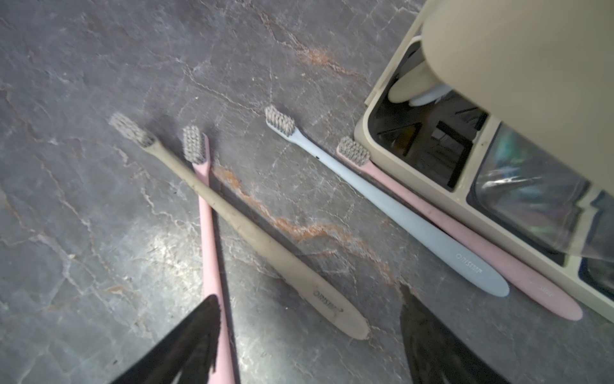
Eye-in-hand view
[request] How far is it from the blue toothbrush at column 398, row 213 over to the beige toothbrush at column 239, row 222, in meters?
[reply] 0.100
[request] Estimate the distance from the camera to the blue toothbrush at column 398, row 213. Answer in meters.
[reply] 0.136
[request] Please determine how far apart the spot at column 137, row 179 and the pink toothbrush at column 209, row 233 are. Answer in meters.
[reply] 0.056
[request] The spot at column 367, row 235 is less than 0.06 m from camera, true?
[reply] no
